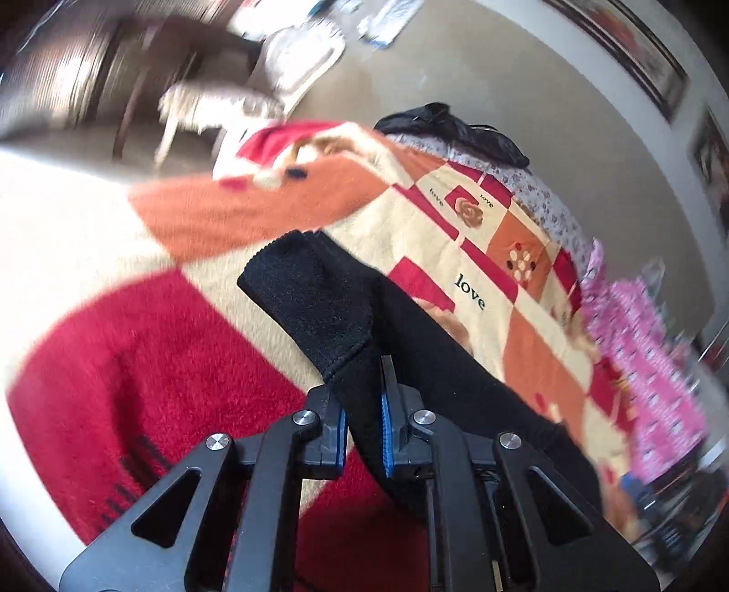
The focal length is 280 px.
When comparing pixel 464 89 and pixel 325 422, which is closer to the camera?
pixel 325 422

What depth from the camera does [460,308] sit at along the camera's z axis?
329 millimetres

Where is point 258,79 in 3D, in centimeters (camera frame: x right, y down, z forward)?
(-53.8, -114.8, 106.6)

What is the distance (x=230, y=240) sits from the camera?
185mm

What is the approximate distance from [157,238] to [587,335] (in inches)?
53.59

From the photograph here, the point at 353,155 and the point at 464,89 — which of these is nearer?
the point at 353,155

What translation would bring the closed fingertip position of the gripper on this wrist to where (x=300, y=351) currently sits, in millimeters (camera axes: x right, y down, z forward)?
(-34, -5, 21)

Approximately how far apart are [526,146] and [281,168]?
128.0 centimetres

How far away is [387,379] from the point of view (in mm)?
104

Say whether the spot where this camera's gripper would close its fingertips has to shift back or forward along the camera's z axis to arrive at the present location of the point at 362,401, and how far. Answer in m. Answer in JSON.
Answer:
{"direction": "back", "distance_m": 0.026}

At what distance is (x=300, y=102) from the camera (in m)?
1.232

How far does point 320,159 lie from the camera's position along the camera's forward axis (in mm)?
364

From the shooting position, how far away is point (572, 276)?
863 millimetres

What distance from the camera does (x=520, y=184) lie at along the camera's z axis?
0.916 meters

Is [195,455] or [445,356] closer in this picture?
[195,455]

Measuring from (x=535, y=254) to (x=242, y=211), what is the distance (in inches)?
35.68

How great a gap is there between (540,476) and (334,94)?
1.605m

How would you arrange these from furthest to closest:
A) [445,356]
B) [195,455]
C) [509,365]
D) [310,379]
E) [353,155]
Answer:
1. [353,155]
2. [509,365]
3. [445,356]
4. [310,379]
5. [195,455]

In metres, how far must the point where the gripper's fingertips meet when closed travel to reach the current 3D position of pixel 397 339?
0.053

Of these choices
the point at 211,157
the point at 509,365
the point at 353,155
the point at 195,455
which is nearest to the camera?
the point at 195,455

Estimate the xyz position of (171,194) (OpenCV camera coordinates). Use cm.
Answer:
(-15.3, -8.4, 17.9)

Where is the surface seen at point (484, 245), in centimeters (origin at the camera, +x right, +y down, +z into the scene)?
(34.1, -14.5, 71.7)

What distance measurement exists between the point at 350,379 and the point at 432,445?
0.153 ft

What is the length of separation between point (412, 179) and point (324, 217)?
45.1 cm

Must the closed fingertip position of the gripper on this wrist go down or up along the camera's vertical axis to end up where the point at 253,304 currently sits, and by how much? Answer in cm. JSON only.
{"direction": "up", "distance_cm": 3.1}

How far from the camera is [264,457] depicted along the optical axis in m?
0.061

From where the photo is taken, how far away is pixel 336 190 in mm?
333
